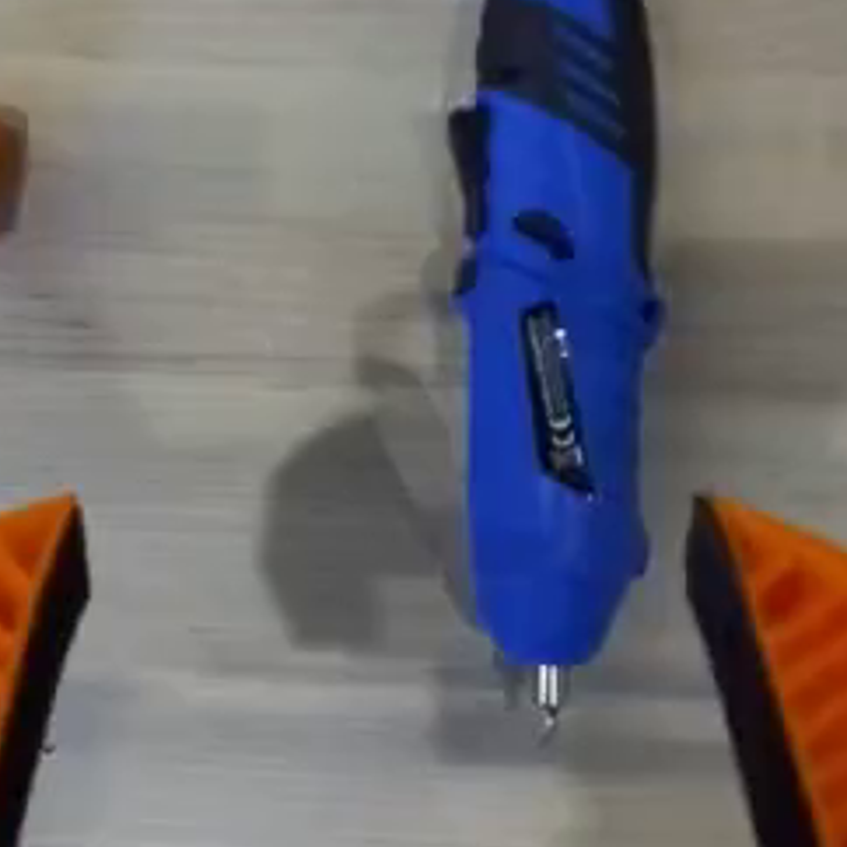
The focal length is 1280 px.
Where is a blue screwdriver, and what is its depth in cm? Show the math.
Location: (554, 131)
Edge pixels: (463, 315), (659, 312)
Apparent size = √((659 - 463)² + (315 - 312)²) = 196 px
True size ≈ 5.3 cm
Depth = focal length · true size / apparent size = 1280 · 5.3 / 196 = 34.6 cm
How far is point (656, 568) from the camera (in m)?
0.374
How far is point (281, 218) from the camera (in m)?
0.372
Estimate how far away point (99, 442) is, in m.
0.382
